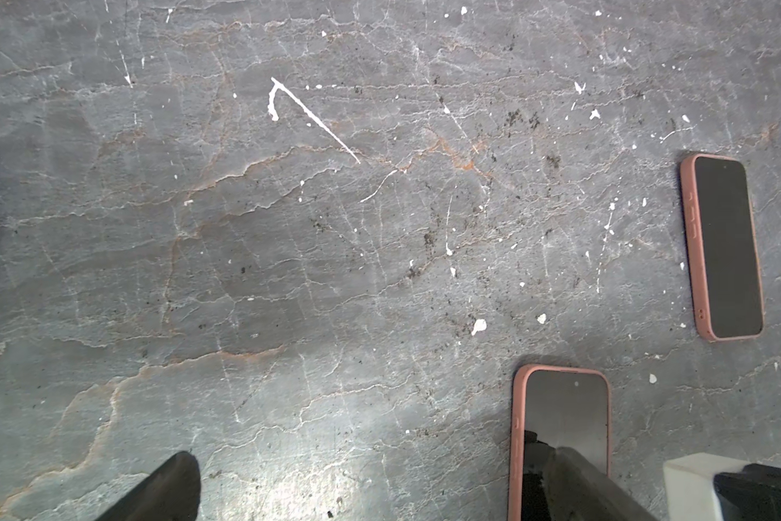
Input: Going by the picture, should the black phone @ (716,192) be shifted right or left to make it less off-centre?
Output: Left.
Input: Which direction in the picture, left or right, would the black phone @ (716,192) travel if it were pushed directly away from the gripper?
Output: Right.
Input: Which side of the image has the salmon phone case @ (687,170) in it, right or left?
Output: Right.
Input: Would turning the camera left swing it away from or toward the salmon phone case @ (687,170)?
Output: Away from.
